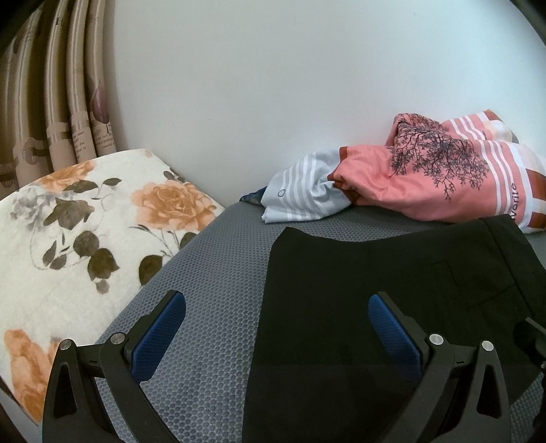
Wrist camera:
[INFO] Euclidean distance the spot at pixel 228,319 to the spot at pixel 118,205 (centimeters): 28.4
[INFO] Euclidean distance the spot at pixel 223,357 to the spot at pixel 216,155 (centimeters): 46.3
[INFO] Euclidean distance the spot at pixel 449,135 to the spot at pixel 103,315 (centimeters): 57.7
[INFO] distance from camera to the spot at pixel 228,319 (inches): 7.4
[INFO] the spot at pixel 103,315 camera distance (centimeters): 18.6
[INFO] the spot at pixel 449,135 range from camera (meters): 0.256
